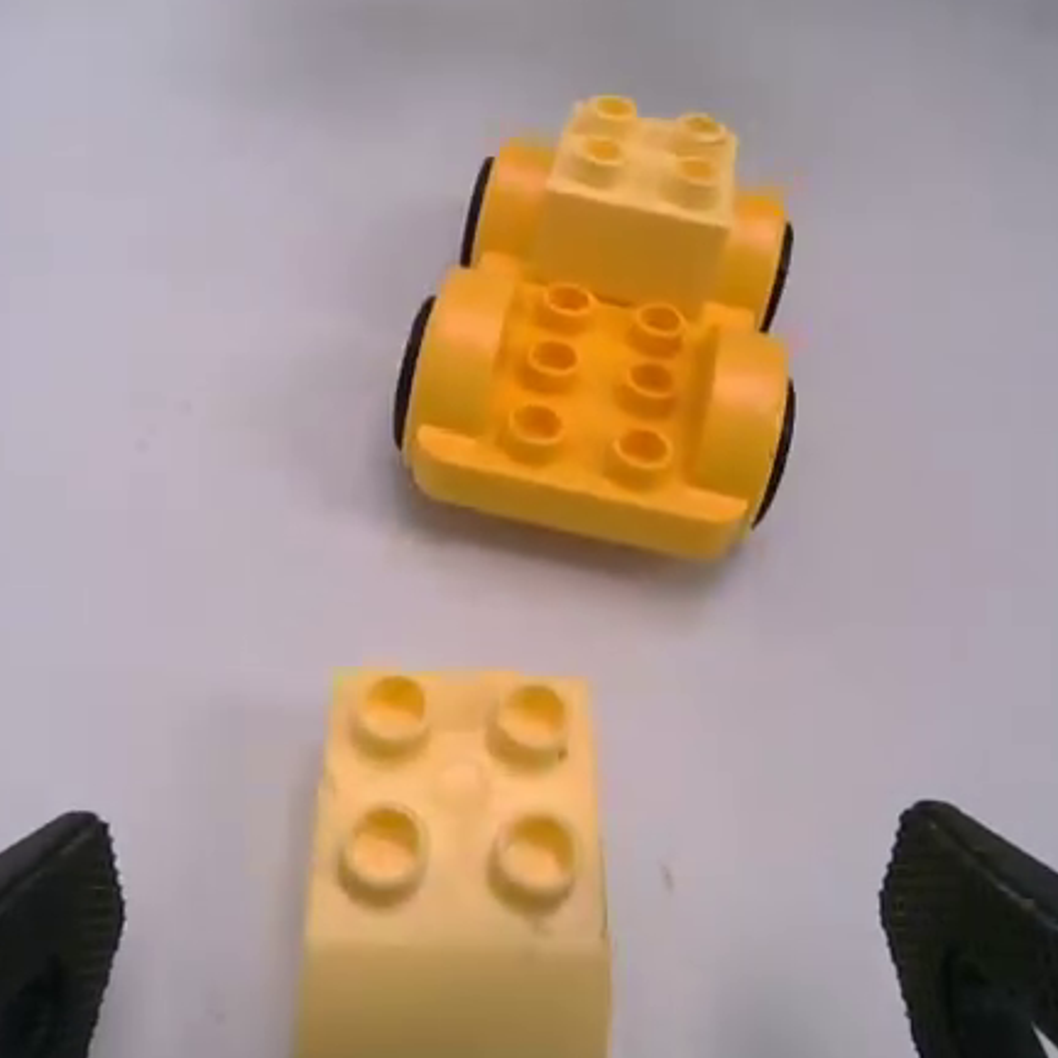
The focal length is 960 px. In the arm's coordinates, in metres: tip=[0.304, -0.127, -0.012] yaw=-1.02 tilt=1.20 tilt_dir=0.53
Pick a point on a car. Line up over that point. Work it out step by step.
Car: at (591, 424)
Going straight down, the gripper lands at: (501, 898)
Error right in the picture ~ 0.014 m
Error up in the picture ~ 0.075 m
Picture right, in the arm's axes = (cos(yaw), sin(yaw)) = (cos(-1.02), sin(-1.02)) = (0.523, -0.852)
Picture up, in the arm's axes = (-sin(yaw), cos(yaw)) = (0.852, 0.523)
Move = error right * picture right + error up * picture up = 0.014 * (0.523, -0.852) + 0.075 * (0.852, 0.523) = (0.071, 0.027) m
Goal = tip + move = (0.304, -0.127) + (0.071, 0.027) = (0.375, -0.100) m
Distance to move = sqrt(0.071**2 + 0.027**2) = 0.076 m
Lined up before the move (within 0.02 m)? 0.076 >= 0.02, so no
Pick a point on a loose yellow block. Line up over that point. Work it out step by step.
Loose yellow block: at (451, 904)
Going straight down, the gripper lands at: (501, 898)
Error right in the picture ~ -0.005 m
Error up in the picture ~ 0.000 m
Picture right, in the arm's axes = (cos(yaw), sin(yaw)) = (cos(-1.02), sin(-1.02)) = (0.523, -0.852)
Picture up, in the arm's axes = (-sin(yaw), cos(yaw)) = (0.852, 0.523)
Move = error right * picture right + error up * picture up = -0.005 * (0.523, -0.852) + 0.000 * (0.852, 0.523) = (-0.003, 0.004) m
Goal = tip + move = (0.304, -0.127) + (-0.003, 0.004) = (0.301, -0.123) m
Distance to move = sqrt((-0.003)**2 + 0.004**2) = 0.005 m
Lined up before the move (within 0.02 m)? 0.005 < 0.02, so yes
